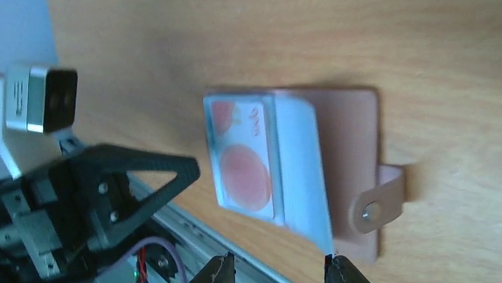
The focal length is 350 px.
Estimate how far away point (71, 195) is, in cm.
22.4
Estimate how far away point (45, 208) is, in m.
0.209
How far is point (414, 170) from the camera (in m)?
0.178
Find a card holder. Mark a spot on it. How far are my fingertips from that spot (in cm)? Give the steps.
Where the fingertips would meet: at (279, 272), depth: about 9.5 cm
Card holder: at (333, 196), depth: about 22.0 cm
Ahead = object depth - fingertip depth = 22.0 - 9.5 = 12.5 cm
Right of the fingertips: about 3.5 cm
Down from the fingertips: about -0.5 cm
Distance = sqrt(ahead^2 + right^2 + down^2) = sqrt(12.5^2 + 3.5^2 + (-0.5)^2) = 13.0 cm
